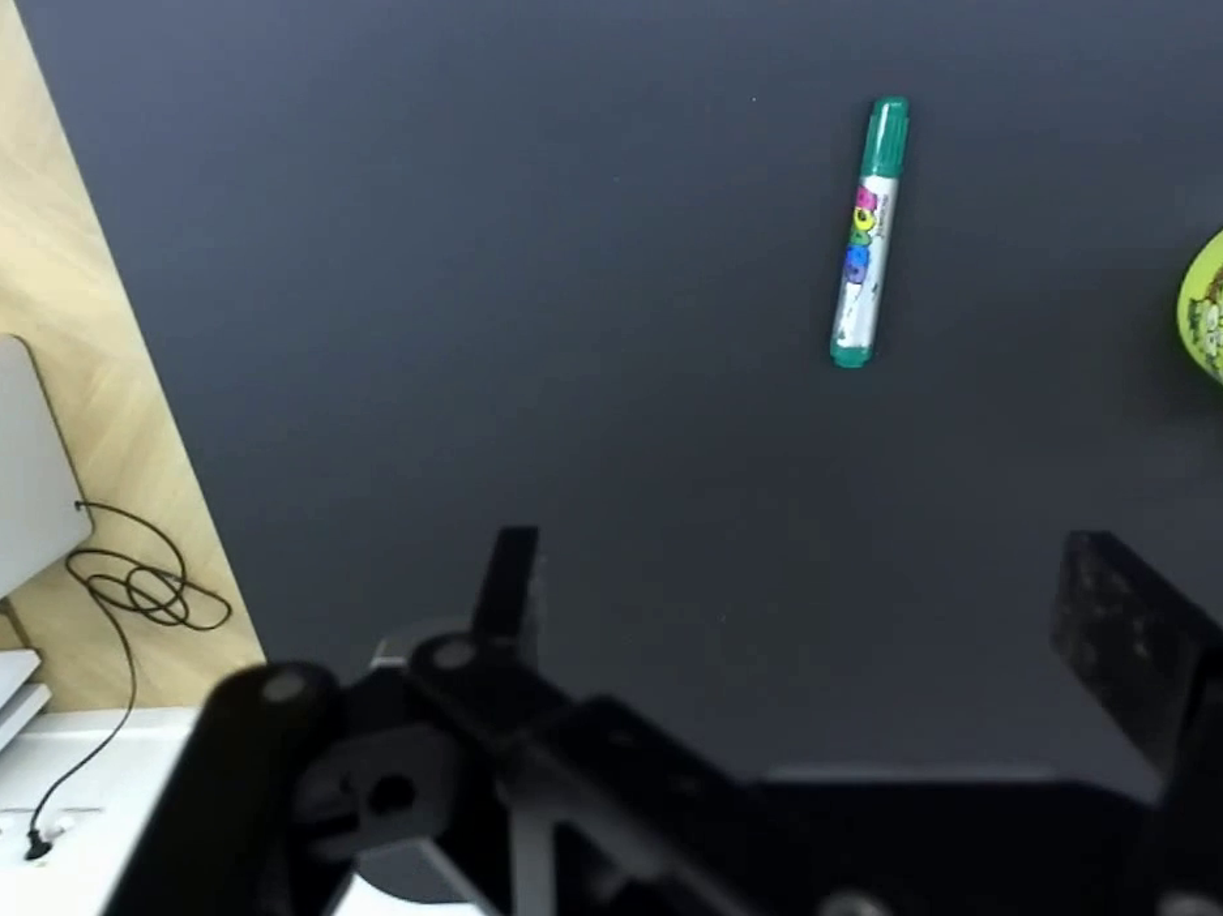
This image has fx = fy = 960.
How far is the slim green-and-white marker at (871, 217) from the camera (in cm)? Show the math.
Actual size ≈ 11.9 cm
Edge pixels: (848, 369), (891, 97)
Apparent size = √((891 − 848)² + (369 − 97)²) = 275 px
Distance from the camera = focal length × actual size / apparent size = 960 × 11.9 / 275 = 41.5 cm
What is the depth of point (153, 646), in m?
1.60
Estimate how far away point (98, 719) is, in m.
1.64
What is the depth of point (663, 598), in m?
0.53
